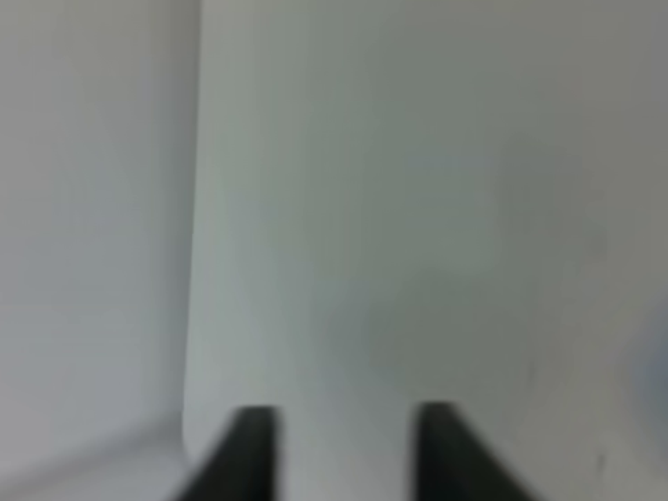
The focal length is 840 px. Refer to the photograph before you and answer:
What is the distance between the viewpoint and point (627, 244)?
251 millimetres

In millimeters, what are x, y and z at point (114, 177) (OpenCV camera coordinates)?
(-130, -43, 497)

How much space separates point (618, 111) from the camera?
23.9cm

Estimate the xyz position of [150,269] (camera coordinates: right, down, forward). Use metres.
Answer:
(-0.120, 0.012, 0.546)

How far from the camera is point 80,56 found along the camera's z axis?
44.8cm

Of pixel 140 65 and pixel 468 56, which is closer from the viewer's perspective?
pixel 468 56

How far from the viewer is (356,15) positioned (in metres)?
0.316

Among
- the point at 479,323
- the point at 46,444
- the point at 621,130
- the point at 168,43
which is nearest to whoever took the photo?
the point at 621,130

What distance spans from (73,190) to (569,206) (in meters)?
0.317

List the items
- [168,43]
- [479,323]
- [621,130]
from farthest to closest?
[168,43]
[479,323]
[621,130]

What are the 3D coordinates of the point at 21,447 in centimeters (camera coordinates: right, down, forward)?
(-20.7, 13.1, 55.8)

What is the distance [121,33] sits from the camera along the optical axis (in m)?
0.448

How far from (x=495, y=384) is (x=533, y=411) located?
0.060 feet

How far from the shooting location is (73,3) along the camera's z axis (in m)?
0.431

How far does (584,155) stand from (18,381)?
1.325 ft

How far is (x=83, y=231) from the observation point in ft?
1.655

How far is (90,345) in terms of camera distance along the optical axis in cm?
54.9

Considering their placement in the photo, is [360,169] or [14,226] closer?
[360,169]

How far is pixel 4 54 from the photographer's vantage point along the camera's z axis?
42.6 centimetres

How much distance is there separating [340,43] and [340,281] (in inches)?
4.28

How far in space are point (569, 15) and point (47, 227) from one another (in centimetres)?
34.3

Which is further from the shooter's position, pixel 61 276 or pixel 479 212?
pixel 61 276

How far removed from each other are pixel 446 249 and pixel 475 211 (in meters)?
0.024
